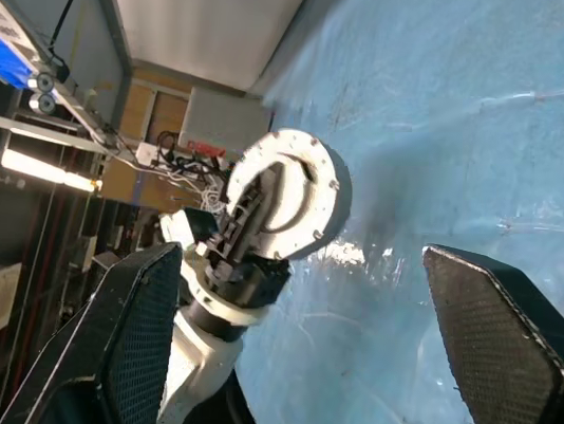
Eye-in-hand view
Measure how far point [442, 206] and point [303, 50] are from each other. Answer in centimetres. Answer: around 52.9 centimeters
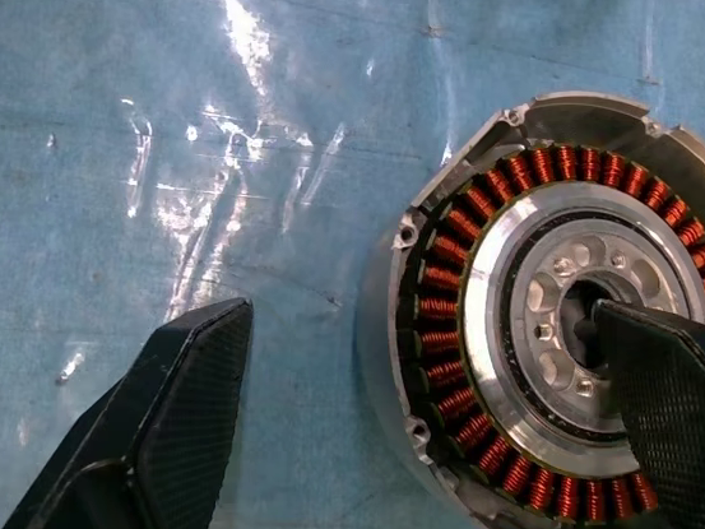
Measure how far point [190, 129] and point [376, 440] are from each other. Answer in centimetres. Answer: around 8.2 centimeters
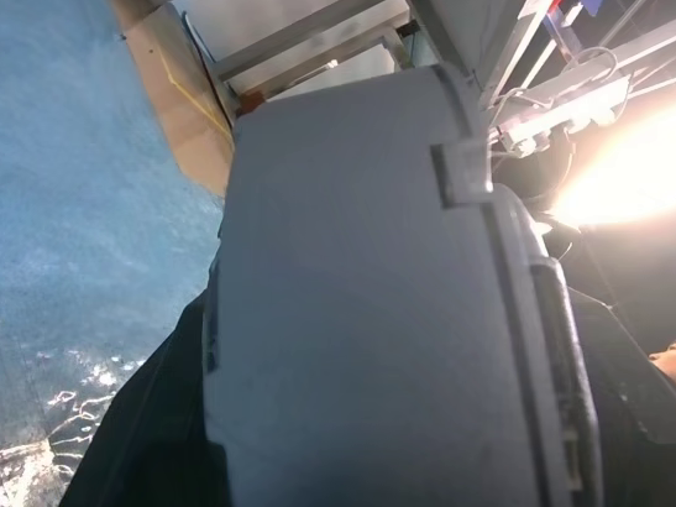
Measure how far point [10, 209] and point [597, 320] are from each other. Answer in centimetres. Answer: around 20.9 centimeters
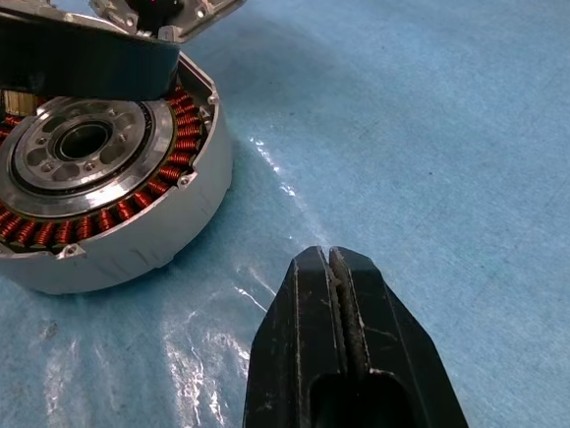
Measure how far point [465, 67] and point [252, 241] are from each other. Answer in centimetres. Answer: around 11.7 centimeters
